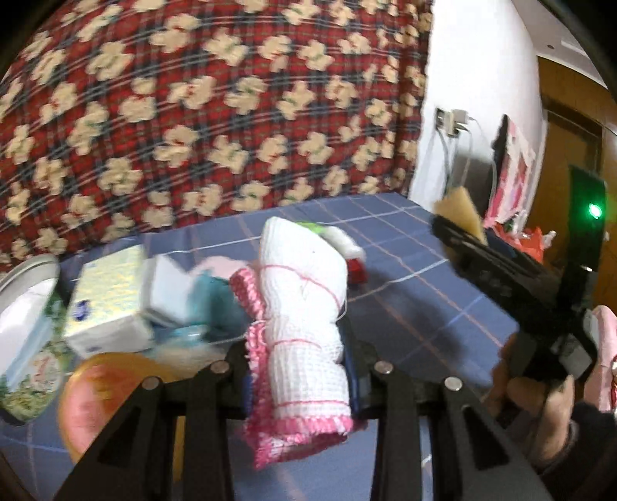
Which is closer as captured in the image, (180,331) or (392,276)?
(180,331)

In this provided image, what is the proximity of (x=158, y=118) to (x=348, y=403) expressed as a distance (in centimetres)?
42.3

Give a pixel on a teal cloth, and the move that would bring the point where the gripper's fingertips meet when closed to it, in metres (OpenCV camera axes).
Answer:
(209, 293), offset (-0.083, -0.008, 0.071)

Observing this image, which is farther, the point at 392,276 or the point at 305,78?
the point at 305,78

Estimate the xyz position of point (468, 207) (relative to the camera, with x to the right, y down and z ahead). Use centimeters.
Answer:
(14.5, -4.9, 16.4)

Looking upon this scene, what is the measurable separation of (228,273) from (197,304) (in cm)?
5.5

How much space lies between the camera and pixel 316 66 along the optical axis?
0.35 meters

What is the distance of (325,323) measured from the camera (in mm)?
96

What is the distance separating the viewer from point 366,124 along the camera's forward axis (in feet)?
1.59

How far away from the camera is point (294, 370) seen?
71 mm

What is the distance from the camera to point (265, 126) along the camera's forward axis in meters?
0.39

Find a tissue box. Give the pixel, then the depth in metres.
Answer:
[106,296], 0.170 metres

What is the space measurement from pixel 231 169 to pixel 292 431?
1.435 ft

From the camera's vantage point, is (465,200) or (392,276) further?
(392,276)

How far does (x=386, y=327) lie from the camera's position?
23.8 cm

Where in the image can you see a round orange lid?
(104, 392)

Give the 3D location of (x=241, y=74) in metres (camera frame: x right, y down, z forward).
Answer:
(-0.103, -0.325, 0.297)

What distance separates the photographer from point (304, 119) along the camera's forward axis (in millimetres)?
413

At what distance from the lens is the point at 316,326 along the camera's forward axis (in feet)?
0.30

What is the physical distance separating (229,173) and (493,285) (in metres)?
0.43

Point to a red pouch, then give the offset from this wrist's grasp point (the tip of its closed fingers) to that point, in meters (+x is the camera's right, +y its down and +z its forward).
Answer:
(356, 270), offset (0.067, -0.027, 0.151)
